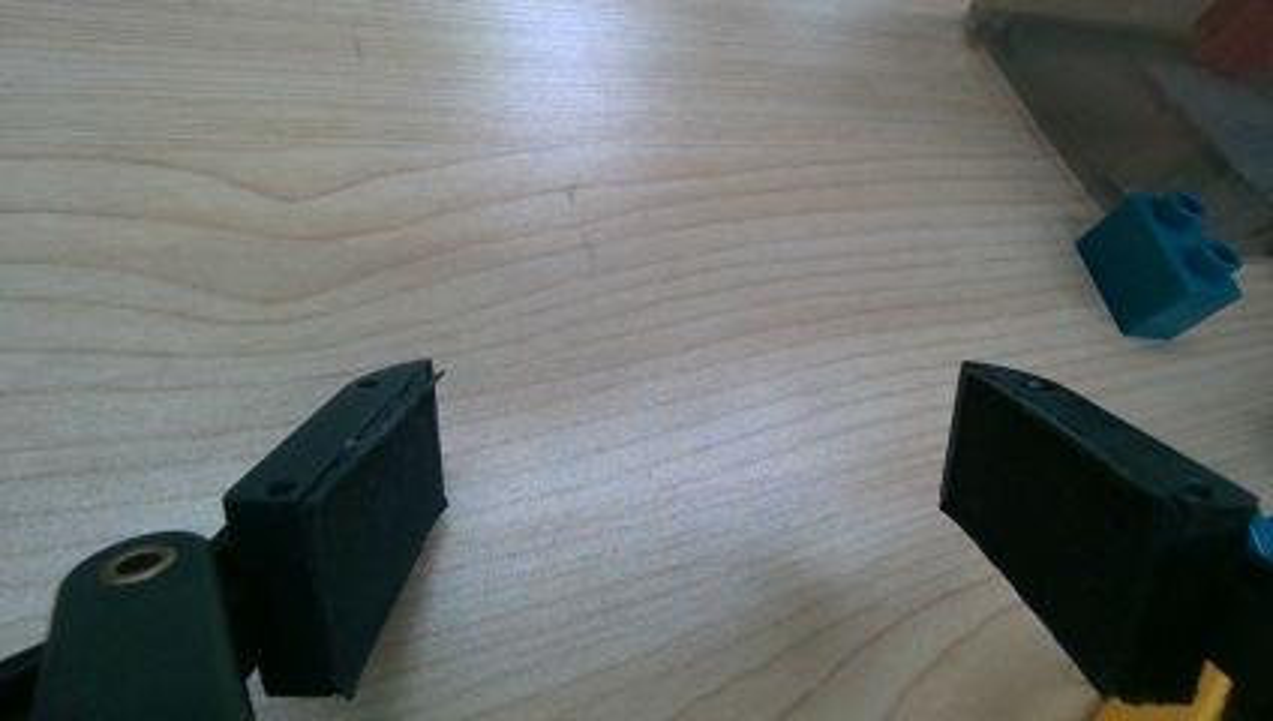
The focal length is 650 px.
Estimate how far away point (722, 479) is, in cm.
11.8
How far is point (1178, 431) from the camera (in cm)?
15.0
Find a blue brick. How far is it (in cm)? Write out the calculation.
Pixel: (1160, 265)
Edge pixels: (1125, 201), (1196, 320)
Size in pixels = √((1196 - 1125)² + (320 - 201)²) = 139 px
True size ≈ 3.3 cm
Depth = focal length × true size / size in pixels = 650 × 3.3 / 139 = 15.4 cm
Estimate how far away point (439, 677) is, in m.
0.09
